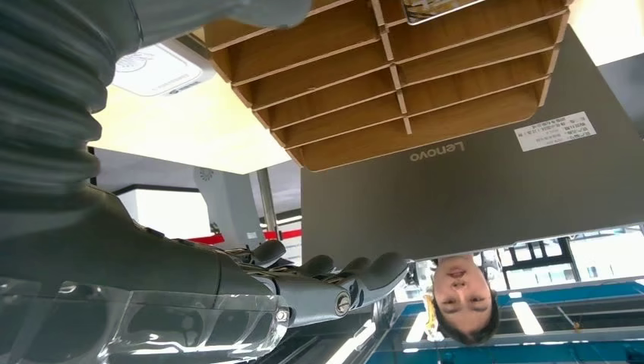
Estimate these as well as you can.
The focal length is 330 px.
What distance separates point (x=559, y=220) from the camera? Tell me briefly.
The range from the camera to point (x=559, y=220) is 11.1 in.

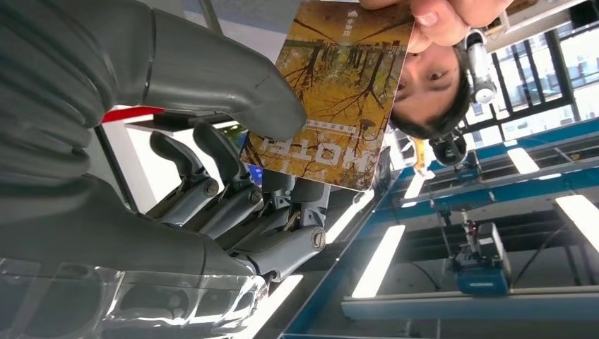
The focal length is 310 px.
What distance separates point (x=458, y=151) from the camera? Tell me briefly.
The range from the camera to point (x=458, y=151) is 60.3 in.

